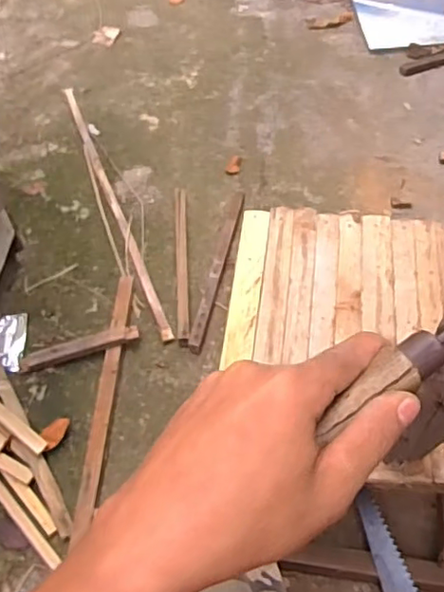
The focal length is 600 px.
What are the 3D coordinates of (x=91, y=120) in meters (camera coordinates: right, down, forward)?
(-0.357, -0.483, 1.694)

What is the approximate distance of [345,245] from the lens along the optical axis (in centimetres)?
82.0

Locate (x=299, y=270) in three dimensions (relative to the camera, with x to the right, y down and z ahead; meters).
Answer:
(0.104, -0.033, 0.797)

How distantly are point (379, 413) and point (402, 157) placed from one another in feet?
4.563

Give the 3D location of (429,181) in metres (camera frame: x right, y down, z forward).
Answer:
(0.506, -0.276, 1.448)

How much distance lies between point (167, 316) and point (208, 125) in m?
0.643

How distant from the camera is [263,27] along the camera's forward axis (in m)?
1.930

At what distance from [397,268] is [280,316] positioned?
0.174 meters

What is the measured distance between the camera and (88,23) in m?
2.014

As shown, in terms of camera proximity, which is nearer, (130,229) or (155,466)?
(155,466)

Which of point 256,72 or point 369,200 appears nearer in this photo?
point 369,200

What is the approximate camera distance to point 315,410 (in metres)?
0.240

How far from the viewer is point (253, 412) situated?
0.236 meters

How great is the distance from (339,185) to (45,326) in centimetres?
77.5

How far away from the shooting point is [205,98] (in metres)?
1.719

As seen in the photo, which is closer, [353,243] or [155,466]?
[155,466]

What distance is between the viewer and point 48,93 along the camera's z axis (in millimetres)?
1787

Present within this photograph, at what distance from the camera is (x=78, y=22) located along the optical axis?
6.643 feet

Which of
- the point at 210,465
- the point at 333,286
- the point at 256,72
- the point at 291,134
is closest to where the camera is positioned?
the point at 210,465

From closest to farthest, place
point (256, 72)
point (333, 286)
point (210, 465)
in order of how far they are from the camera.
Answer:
point (210, 465)
point (333, 286)
point (256, 72)

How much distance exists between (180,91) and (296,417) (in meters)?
1.630

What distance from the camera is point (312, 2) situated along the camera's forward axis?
200.4cm

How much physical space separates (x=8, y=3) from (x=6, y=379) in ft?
5.050
